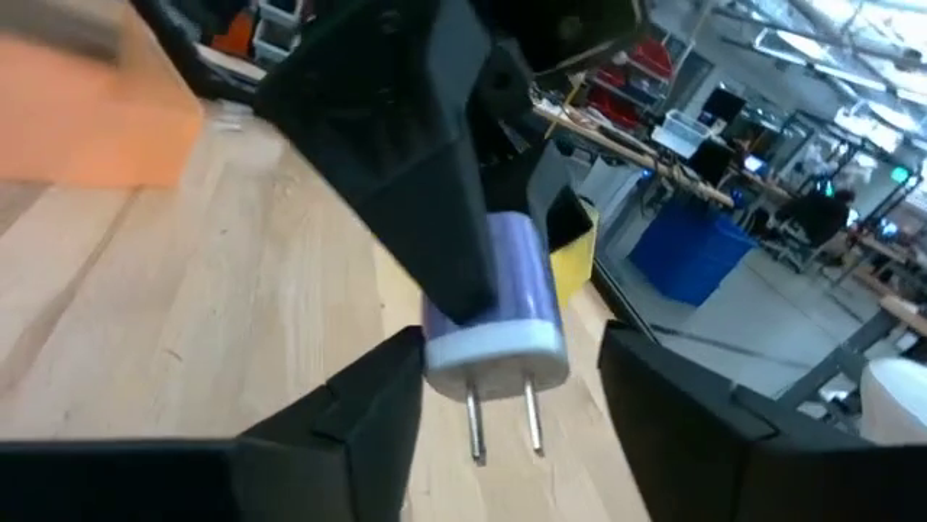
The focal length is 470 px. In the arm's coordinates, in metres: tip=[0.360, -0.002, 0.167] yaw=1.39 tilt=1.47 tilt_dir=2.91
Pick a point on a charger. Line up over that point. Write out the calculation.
Charger: pixel (498, 311)
Spot straight below the gripper: (511, 342)
Offset right in the image ≈ -0.010 m
Offset up in the image ≈ -0.009 m (as if seen from straight overhead; perspective puts the point's pixel above the landing spot)
Image right, in the arm's axes = (cos(yaw), sin(yaw)) = (cos(1.39), sin(1.39)) = (0.180, 0.984)
Image up, in the arm's axes = (-sin(yaw), cos(yaw)) = (-0.984, 0.180)
Move = offset right × image right + offset up × image up = -0.010 × (0.180, 0.984) + (-0.009) × (-0.984, 0.180) = (0.007, -0.011) m
Target = tip + move = (0.360, -0.002) + (0.007, -0.011) = (0.367, -0.013) m
Length of the move = √(0.007² + (-0.011)²) = 0.013 m
Lined up to begin with (within 0.02 m)? 0.013 < 0.02, so yes
